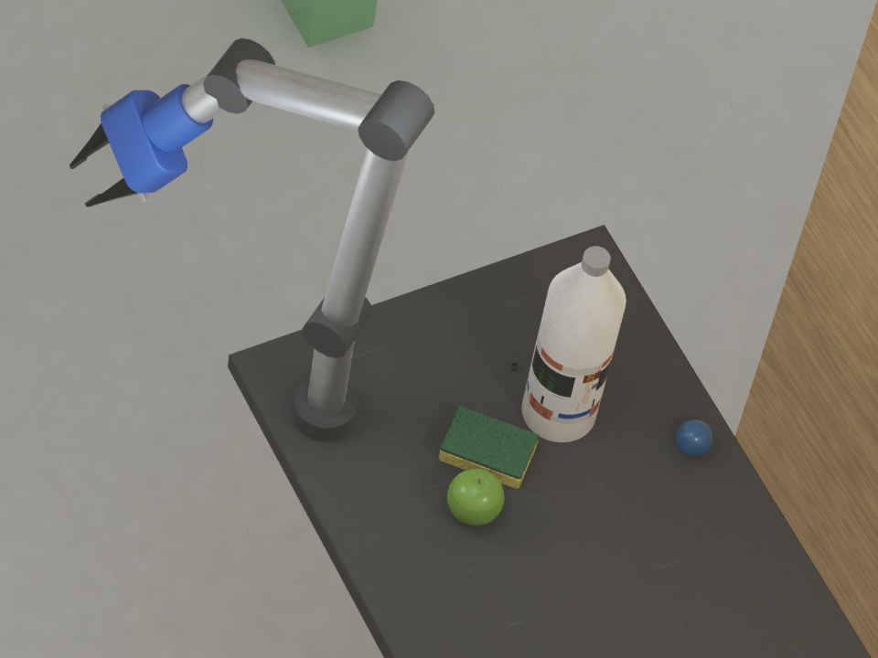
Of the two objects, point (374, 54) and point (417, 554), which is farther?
point (374, 54)

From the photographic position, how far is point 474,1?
5556 millimetres

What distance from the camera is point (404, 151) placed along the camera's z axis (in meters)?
3.62

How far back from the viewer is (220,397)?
5091mm

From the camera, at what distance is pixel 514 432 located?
4.11 meters

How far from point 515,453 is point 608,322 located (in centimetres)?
22.9

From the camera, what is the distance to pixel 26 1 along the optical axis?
17.916 feet

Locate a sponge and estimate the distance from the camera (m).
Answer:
[488,446], 4.091 m

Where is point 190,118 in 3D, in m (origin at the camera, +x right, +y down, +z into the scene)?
(-0.272, -0.231, 3.906)

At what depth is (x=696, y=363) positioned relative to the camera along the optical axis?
5214 mm

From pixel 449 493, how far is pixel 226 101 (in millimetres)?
523

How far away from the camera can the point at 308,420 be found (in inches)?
160.60

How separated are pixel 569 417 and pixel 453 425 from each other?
134 mm

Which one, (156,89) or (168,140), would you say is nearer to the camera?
(168,140)

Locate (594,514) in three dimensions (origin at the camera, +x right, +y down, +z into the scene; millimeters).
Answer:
(178, 214, 4087)

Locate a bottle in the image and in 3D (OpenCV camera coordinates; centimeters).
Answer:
[573, 349], at (15.1, 2.3, 398.1)

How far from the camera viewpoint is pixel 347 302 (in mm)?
3893

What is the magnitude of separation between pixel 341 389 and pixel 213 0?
1.58 m
